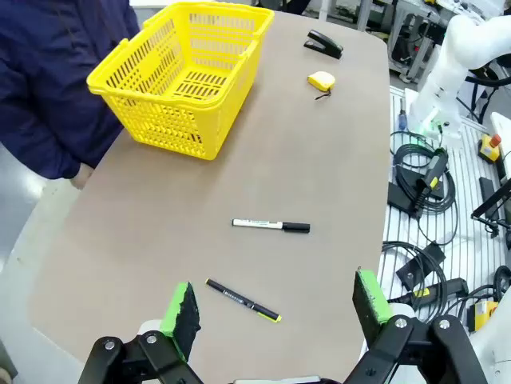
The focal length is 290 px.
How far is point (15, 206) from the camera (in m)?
1.470
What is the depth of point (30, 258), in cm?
131.1
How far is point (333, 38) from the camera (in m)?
0.844
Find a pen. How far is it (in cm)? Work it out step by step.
Pixel: (243, 300)
Endpoints: (206, 281), (280, 320)
Size in the image = sqrt((280 - 206)^2 + (320 - 281)^2) = 84 px
True size ≈ 13.3 cm
Distance = focal length * true size / size in the image = 290 * 13.3 / 84 = 45.9 cm
